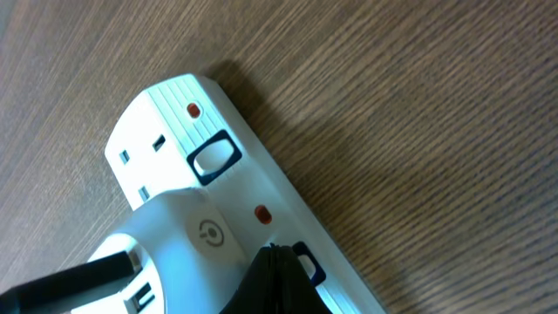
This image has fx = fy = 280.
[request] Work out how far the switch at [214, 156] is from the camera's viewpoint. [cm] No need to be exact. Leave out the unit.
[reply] 11
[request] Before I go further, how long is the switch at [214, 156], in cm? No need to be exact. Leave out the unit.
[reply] 2
